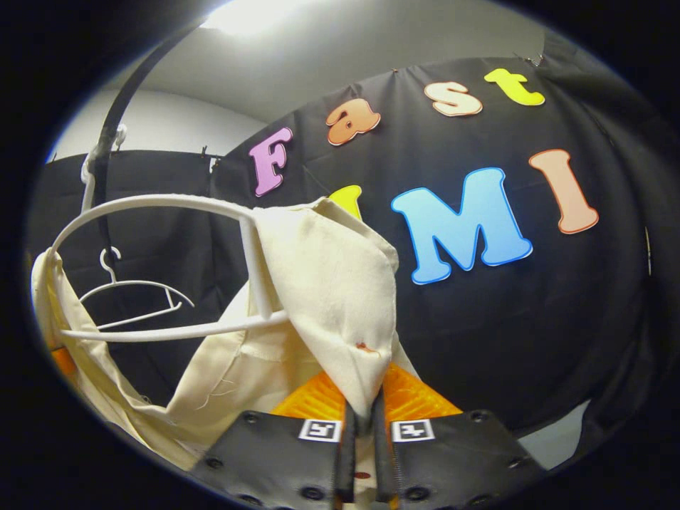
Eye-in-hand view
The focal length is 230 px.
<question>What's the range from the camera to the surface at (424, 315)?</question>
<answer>The camera is separated from the surface at (424, 315) by 59.0 centimetres.</answer>
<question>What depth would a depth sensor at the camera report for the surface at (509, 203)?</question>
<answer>The depth of the surface at (509, 203) is 47.3 centimetres.</answer>
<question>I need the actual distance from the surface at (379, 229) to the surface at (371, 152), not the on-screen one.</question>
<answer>A string stretched from the surface at (379, 229) to the surface at (371, 152) would measure 29.7 centimetres.</answer>
